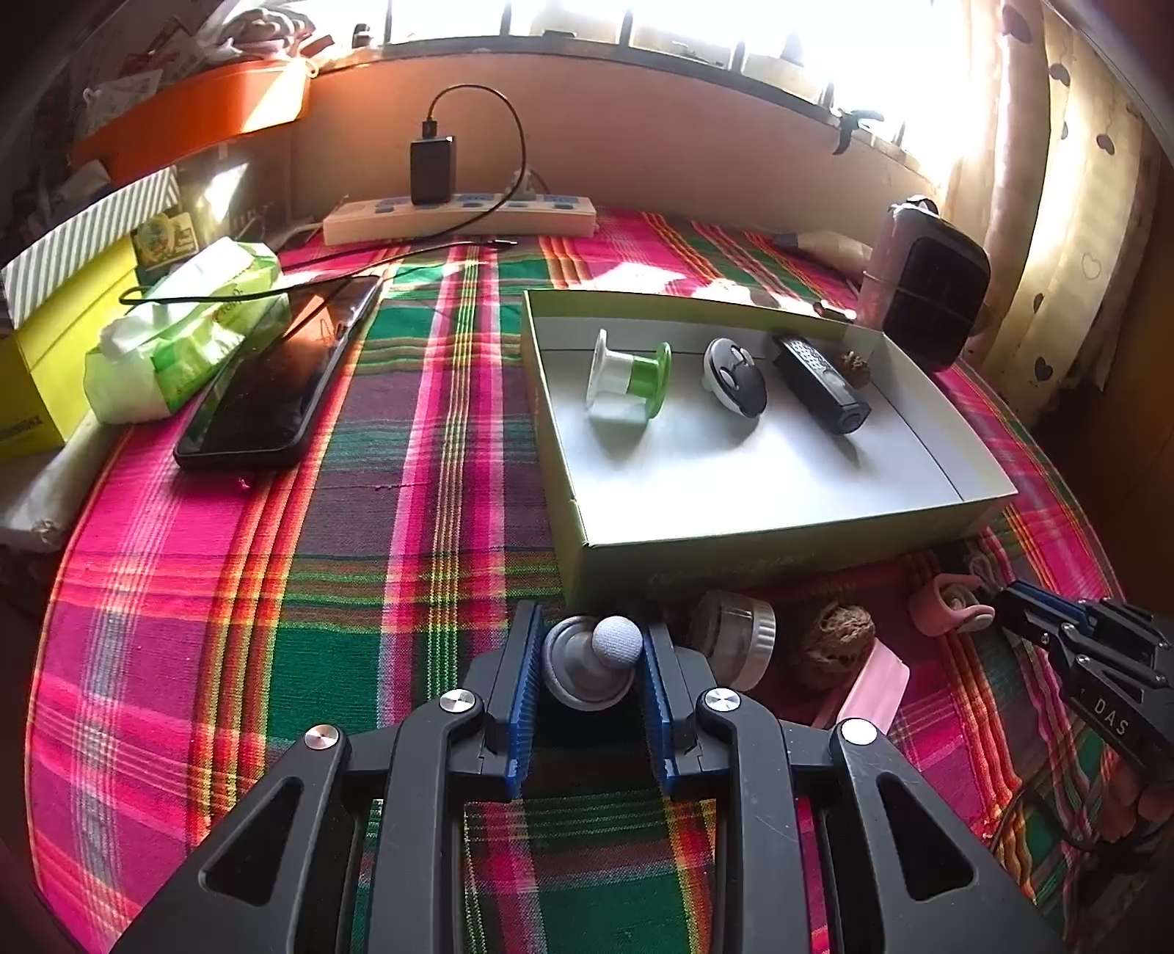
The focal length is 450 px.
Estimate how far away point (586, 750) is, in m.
0.110
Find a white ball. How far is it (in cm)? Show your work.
Pixel: (617, 641)
Edges: (591, 642), (642, 642)
Span in pixels = 642 − 591 = 51 px
True span ≈ 1.2 cm
Depth = focal length × true span / span in pixels = 450 × 1.2 / 51 = 10.6 cm
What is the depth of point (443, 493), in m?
0.159
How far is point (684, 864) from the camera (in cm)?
9.0
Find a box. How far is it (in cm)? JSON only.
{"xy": [698, 498], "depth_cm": 17.1}
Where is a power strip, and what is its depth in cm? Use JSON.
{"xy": [373, 220], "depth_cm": 31.7}
